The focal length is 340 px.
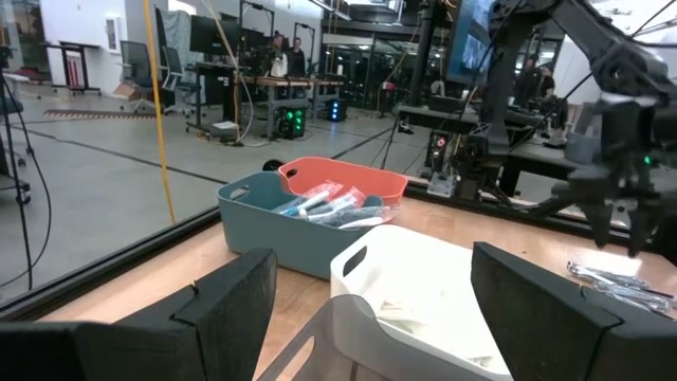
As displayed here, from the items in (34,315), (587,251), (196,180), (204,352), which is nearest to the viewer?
(204,352)

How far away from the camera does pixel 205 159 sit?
350.5 centimetres

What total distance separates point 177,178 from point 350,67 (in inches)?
119.18

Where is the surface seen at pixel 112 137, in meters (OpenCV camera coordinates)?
(-2.603, -0.653, 3.867)

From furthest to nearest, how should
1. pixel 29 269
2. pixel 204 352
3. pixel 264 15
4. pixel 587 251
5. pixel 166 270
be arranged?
1. pixel 264 15
2. pixel 29 269
3. pixel 587 251
4. pixel 166 270
5. pixel 204 352

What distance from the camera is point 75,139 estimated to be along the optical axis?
360.9cm

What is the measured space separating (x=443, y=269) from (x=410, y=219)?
266 mm

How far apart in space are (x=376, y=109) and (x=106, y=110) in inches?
150.62

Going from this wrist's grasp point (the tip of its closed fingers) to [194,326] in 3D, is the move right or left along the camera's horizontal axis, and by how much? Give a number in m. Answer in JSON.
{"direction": "left", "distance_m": 0.035}

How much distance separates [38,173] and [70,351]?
3257 mm

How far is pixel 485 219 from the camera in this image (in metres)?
0.680

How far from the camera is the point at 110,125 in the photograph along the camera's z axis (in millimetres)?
4287

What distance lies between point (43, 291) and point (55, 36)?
652.7 centimetres

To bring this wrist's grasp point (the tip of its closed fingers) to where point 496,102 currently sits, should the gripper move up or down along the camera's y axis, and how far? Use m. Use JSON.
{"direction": "up", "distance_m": 0.199}

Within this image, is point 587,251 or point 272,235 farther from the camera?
point 587,251

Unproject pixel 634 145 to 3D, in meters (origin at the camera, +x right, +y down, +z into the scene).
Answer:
(0.379, -0.063, 0.439)

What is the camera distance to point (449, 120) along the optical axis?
4.000ft

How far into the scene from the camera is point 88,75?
5182 mm

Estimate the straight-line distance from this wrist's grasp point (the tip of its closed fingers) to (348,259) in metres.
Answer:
0.214

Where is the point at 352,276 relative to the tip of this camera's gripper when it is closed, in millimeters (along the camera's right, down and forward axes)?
(1, 62, 229)

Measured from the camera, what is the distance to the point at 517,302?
0.081 meters

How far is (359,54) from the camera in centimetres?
485.5

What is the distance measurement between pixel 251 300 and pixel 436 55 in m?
1.399

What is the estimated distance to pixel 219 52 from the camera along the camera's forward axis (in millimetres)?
3748

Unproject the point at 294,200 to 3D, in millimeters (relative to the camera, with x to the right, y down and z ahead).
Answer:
(-72, 9, 530)

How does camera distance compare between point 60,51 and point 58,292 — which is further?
point 60,51

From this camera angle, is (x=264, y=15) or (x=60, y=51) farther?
(x=60, y=51)
